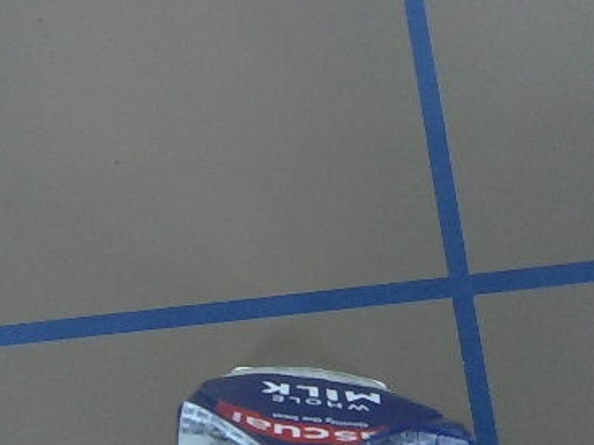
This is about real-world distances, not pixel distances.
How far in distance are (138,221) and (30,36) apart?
0.394ft

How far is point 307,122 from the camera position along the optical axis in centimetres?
39.1

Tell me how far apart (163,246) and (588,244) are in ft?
0.687

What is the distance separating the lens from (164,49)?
1.299 ft

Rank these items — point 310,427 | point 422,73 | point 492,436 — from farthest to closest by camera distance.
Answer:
1. point 422,73
2. point 492,436
3. point 310,427

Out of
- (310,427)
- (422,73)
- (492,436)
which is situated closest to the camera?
(310,427)

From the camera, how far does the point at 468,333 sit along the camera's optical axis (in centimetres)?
37.7

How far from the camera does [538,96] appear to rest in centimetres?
39.4

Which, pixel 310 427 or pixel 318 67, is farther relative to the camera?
pixel 318 67

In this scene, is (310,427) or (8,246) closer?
(310,427)

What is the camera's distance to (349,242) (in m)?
0.382

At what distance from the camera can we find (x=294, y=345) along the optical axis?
37.5 cm

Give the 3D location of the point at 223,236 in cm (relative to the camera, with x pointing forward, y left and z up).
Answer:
(38.2, 3.7, -0.7)

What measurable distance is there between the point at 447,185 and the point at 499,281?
0.053m

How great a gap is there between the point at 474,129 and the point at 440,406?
0.453 ft

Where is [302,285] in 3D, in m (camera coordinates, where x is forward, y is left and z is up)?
(0.379, -0.003, -0.031)

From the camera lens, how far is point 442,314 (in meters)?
0.378

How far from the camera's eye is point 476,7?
401 millimetres

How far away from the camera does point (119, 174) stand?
0.386 metres

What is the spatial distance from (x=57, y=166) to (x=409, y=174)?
0.182 meters

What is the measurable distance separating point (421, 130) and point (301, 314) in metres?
0.112

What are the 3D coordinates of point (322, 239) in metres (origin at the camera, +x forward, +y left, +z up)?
(0.382, -0.012, -0.008)

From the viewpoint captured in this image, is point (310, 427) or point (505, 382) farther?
point (505, 382)
